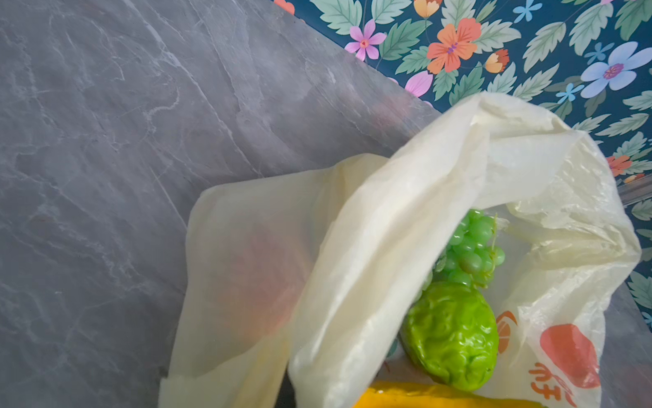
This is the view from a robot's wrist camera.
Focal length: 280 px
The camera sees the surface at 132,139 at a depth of 0.186 metres.
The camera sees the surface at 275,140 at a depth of 0.257 metres.
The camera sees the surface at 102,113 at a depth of 0.183 metres.
